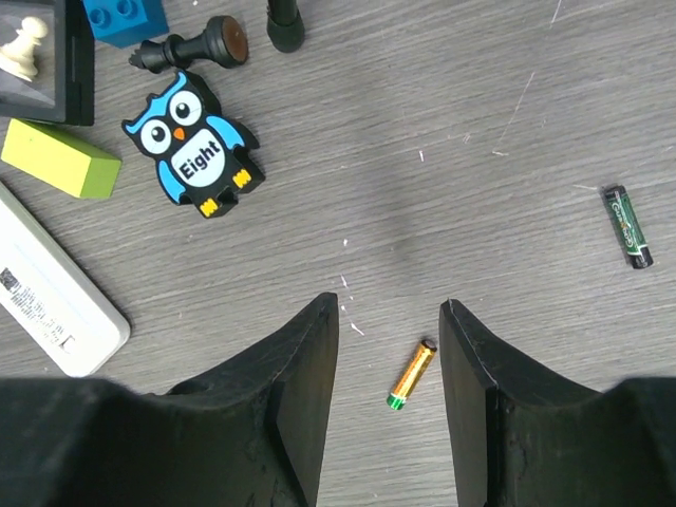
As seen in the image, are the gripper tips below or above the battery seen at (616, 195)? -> Below
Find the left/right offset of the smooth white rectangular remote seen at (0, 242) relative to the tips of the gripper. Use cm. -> 22.7 cm to the left
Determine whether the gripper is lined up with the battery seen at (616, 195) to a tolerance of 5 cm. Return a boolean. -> False
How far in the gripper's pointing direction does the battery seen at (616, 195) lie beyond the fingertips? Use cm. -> 8.6 cm
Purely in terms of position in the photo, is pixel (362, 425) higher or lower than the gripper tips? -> Lower
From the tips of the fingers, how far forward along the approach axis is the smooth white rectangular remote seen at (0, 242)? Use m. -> 0.090 m
